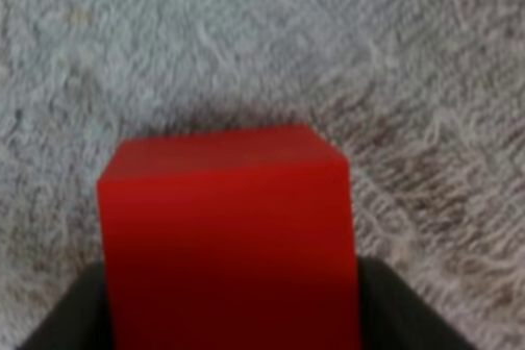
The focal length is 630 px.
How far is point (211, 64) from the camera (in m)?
0.144
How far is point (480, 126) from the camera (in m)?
0.141
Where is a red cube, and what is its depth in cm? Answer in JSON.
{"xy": [228, 236], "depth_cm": 9.7}
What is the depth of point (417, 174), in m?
0.145
